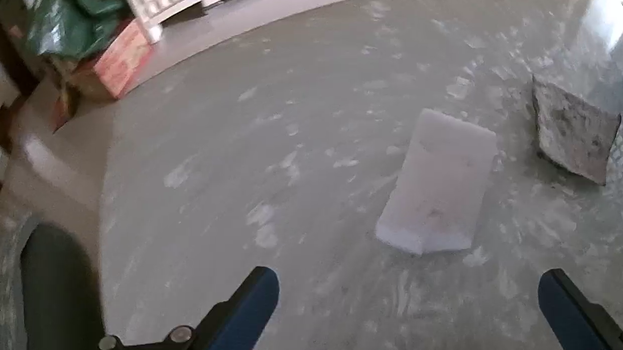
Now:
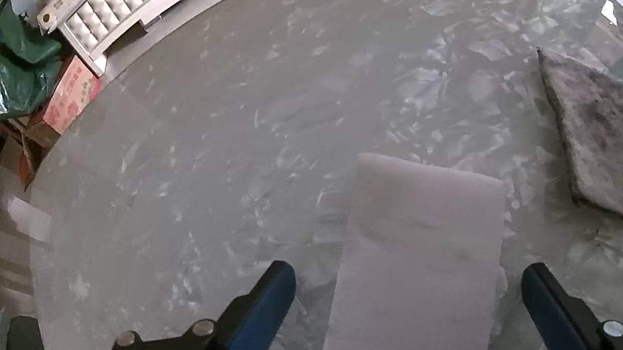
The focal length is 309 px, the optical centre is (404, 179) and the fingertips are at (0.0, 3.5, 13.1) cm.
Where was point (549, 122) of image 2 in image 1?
[531, 117]
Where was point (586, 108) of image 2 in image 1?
[556, 111]
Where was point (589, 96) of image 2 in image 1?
[560, 105]
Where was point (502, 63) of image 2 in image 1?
[509, 82]
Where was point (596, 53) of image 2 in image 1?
[576, 85]
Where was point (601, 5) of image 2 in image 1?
[592, 53]
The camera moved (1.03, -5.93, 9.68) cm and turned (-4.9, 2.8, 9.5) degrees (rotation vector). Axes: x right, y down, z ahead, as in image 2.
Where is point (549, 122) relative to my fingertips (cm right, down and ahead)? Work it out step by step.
Match in image 1: (531, 117)
Lens distortion: too large to triangulate
Depth ≈ 14.0 cm
Right of the camera ≈ 7.2 cm
Down from the camera ≈ -2.8 cm
Offset = (right, down, depth) - fingertips = (7.2, -2.8, 14.0) - (0.0, 3.5, 13.1) = (7.2, -6.3, 0.9) cm
Between the fingers? no
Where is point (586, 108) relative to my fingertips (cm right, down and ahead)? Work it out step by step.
Match in image 1: (556, 111)
Lens distortion: large, but it mostly cancels out here
Corrected for the turn = (556, 111) rotated by (4.9, -2.8, -9.5) degrees = (526, 61)
Parallax in x = 526 - 586 = -60 px
Pixels from centre = 526 - 404 = 122 px
Depth = (focal length · move right - pixels from centre · move ahead) / parallax = (309 · 1.03 - 122 · 9.68) / (-60) = (318.27 - 1180.96) / (-60) = -862.69 / (-60) = 14.4 cm
Right of the camera ≈ 9.9 cm
Down from the camera ≈ -3.9 cm
Offset = (right, down, depth) - fingertips = (9.9, -3.9, 14.4) - (0.0, 3.5, 13.1) = (9.9, -7.4, 1.3) cm
Between the fingers? no
